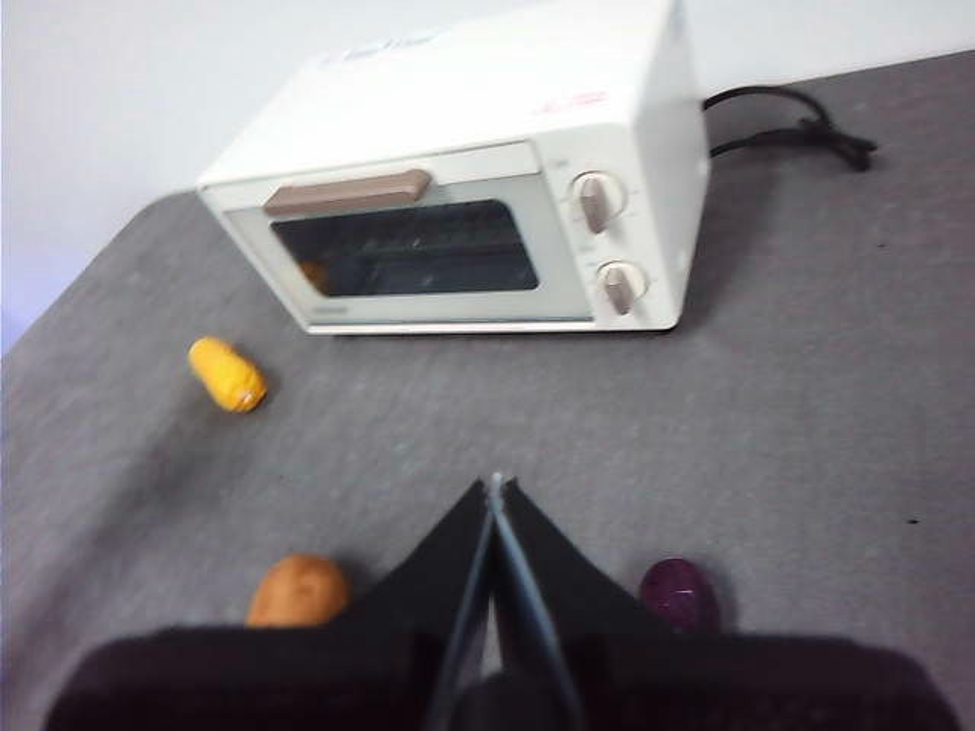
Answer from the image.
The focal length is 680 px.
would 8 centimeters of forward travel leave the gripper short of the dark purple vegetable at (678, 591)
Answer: Yes.
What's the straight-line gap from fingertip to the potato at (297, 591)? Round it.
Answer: 14 inches.
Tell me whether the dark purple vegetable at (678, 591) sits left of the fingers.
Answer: No.
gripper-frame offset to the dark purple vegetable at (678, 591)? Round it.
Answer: Right 4 inches / down 7 inches / forward 7 inches.
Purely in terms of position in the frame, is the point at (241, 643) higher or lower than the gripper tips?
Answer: Lower.
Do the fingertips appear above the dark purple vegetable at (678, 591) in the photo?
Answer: Yes.
